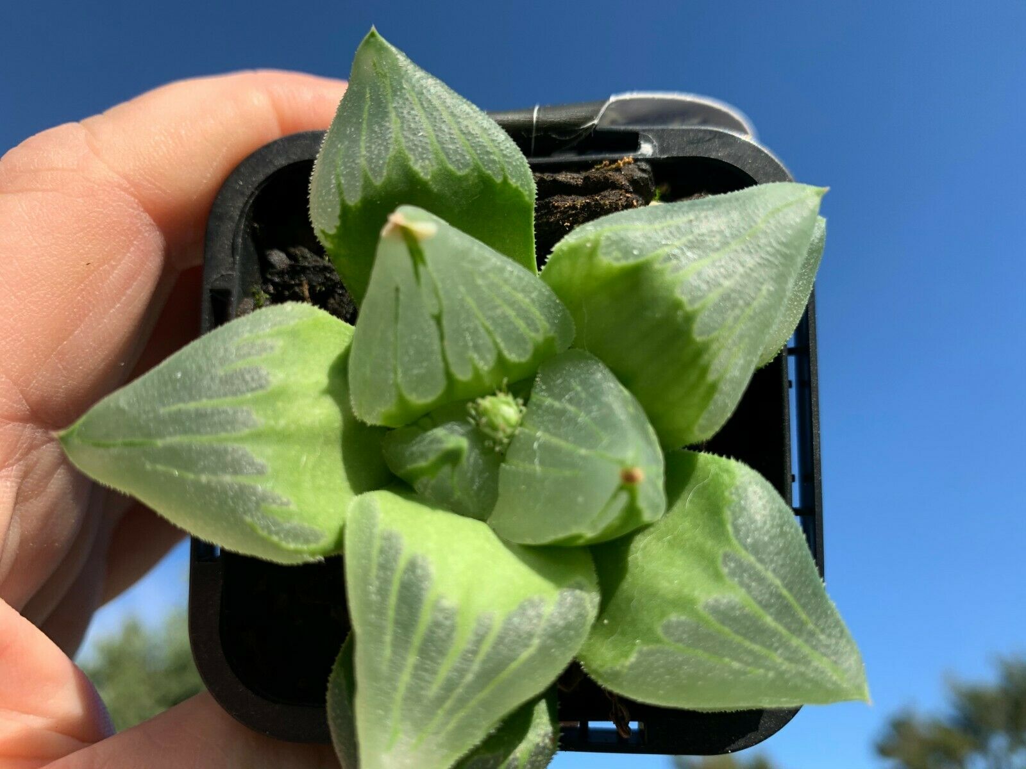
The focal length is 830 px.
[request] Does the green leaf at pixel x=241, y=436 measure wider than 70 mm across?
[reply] No.
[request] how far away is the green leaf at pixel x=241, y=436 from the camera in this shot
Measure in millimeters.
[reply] 74 mm.
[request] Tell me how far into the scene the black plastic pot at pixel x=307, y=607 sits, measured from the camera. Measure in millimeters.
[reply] 109 mm.
